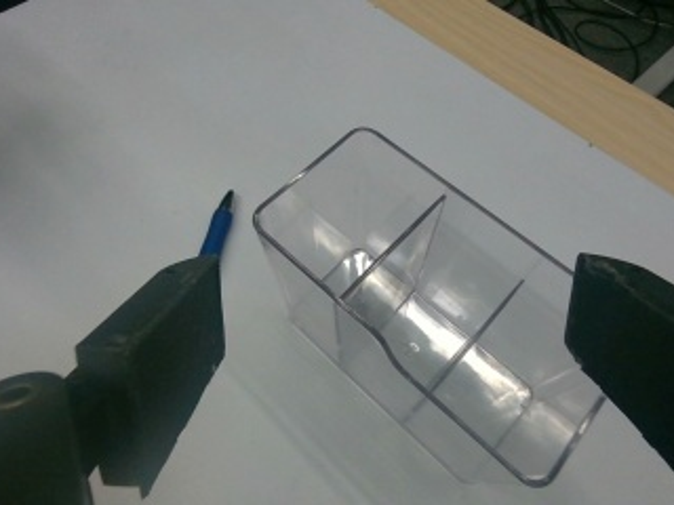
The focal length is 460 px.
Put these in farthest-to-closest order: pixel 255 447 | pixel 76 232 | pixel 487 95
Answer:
pixel 487 95 > pixel 76 232 > pixel 255 447

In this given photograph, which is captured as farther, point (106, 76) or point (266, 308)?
point (106, 76)

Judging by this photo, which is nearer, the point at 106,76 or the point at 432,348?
the point at 432,348

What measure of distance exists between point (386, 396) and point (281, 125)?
198 mm

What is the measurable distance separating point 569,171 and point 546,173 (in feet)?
0.05

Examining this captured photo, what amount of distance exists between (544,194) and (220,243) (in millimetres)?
200

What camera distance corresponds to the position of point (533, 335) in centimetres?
20.7

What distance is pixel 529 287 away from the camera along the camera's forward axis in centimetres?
17.4

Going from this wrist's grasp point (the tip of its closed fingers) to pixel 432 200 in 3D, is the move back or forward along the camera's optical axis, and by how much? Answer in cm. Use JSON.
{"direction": "forward", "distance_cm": 6.5}

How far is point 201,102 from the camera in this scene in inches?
12.76

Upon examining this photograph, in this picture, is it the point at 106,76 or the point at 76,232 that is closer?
the point at 76,232

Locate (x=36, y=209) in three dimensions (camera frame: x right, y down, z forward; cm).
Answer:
(-18.5, -2.7, 28.7)

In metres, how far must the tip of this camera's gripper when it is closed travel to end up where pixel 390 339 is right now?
0.14

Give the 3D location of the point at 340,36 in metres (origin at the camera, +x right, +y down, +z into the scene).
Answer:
(0.003, -0.166, 0.351)

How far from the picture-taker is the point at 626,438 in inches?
8.63

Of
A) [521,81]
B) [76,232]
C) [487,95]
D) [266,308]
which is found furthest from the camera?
[521,81]

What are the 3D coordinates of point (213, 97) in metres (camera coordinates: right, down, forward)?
(-0.087, -0.109, 0.326)

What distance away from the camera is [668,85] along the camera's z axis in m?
1.19

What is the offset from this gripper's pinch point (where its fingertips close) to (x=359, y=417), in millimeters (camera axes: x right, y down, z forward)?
(-2, 76, 116)

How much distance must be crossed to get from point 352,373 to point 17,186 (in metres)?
0.24

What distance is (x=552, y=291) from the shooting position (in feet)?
0.55

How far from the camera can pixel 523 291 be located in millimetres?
180

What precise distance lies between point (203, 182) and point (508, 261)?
0.20 metres

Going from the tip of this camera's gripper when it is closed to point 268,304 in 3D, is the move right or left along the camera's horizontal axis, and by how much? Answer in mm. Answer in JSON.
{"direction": "left", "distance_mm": 51}

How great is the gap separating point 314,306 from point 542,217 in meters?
0.17

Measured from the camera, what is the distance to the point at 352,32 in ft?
1.16

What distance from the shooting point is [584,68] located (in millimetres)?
357
